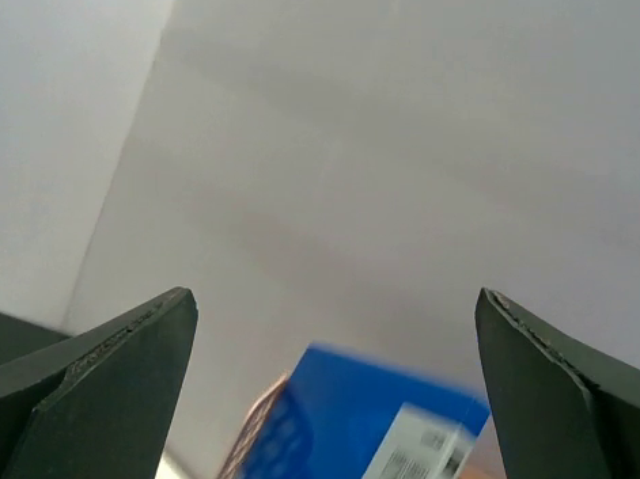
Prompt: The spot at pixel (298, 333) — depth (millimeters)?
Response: That's 665 millimeters.

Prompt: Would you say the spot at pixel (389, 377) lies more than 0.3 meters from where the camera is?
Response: Yes

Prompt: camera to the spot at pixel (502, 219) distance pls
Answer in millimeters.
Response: 535 millimeters from the camera.

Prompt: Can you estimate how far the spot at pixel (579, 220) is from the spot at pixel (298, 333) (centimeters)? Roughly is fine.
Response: Close to 35 centimeters.

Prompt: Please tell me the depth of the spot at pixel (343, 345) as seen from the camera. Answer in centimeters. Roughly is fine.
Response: Its depth is about 63 centimeters.

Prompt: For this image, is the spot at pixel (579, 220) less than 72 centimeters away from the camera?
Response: Yes

